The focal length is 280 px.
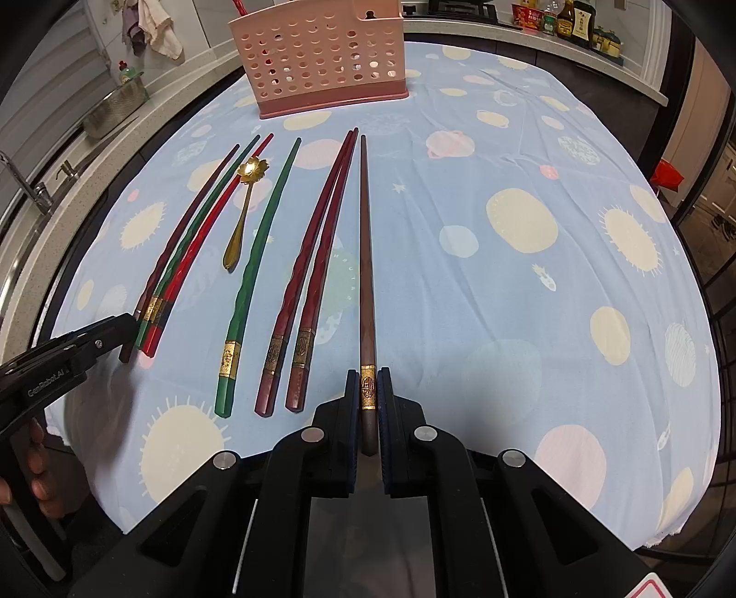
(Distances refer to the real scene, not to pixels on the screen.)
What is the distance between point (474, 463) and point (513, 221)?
5.84 inches

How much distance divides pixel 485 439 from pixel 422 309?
0.069 meters

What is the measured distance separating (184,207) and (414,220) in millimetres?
208

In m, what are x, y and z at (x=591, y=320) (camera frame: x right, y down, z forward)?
(0.123, 0.006, 0.123)

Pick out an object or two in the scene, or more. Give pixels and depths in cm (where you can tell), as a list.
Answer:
- green chopstick (250, 271): 16.2 cm
- brown chopstick (365, 257): 15.7 cm
- pink perforated utensil holder (321, 60)

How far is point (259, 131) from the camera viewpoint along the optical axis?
10.08 inches

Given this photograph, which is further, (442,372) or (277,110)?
(277,110)

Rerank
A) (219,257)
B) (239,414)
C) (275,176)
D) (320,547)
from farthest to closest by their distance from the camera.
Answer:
(275,176)
(219,257)
(239,414)
(320,547)

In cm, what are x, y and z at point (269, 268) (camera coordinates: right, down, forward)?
(-5.9, -2.4, 16.2)

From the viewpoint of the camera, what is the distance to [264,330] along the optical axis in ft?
0.470

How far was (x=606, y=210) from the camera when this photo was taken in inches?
6.25

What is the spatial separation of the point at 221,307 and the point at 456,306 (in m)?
0.133

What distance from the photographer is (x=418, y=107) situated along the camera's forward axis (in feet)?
0.789

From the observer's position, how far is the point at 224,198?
0.665ft

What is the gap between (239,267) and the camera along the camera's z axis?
16.6cm

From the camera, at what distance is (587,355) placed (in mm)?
115

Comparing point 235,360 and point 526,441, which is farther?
point 235,360

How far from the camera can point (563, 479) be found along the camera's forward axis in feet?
0.298
